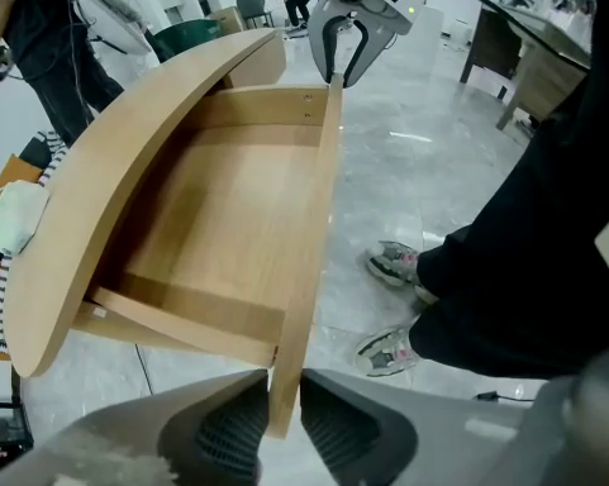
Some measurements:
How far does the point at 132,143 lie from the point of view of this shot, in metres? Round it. 0.15 metres
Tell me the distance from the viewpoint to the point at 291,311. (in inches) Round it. 4 inches
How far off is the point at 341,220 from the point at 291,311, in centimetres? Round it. 54 centimetres
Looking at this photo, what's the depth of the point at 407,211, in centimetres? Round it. 63 centimetres
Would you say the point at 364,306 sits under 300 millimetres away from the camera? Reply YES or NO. NO
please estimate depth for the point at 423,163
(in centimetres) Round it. 73 centimetres
